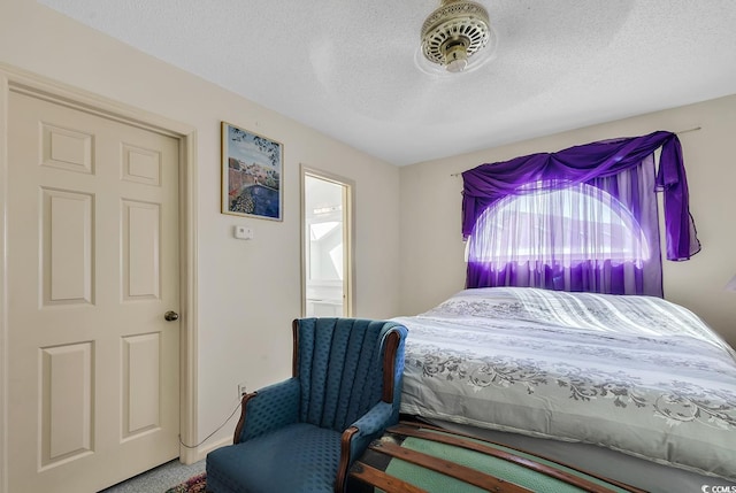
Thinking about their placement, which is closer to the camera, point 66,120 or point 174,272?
point 66,120

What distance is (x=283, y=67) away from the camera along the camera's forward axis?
2.00 m

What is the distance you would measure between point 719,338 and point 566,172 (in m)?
1.61

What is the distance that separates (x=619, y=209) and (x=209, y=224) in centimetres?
324

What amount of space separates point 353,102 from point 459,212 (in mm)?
1769

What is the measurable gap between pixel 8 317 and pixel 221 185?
3.98 feet

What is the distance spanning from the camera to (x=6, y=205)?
1422 mm

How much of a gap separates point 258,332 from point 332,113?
5.94 ft

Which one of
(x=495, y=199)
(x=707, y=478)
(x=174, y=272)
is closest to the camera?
(x=707, y=478)

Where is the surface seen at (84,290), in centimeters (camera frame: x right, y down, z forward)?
(-147, 23, 167)

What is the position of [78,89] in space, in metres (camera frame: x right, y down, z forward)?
(-1.45, -0.79, 1.61)

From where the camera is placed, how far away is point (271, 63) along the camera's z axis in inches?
77.5

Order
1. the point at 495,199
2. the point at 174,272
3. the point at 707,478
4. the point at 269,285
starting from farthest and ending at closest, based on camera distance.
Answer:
1. the point at 495,199
2. the point at 269,285
3. the point at 174,272
4. the point at 707,478

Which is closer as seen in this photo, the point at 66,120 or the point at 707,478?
the point at 707,478

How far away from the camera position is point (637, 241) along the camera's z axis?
2.66 metres

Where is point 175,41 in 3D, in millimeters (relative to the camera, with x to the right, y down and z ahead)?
(-1062, -1129, 1773)

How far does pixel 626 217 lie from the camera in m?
2.71

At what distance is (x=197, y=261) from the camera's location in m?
2.03

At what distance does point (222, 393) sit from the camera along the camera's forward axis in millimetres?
2135

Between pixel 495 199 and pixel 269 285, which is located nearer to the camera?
pixel 269 285

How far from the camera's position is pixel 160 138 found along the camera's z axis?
1979mm

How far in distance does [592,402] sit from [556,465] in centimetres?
27

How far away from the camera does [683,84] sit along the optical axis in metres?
2.22
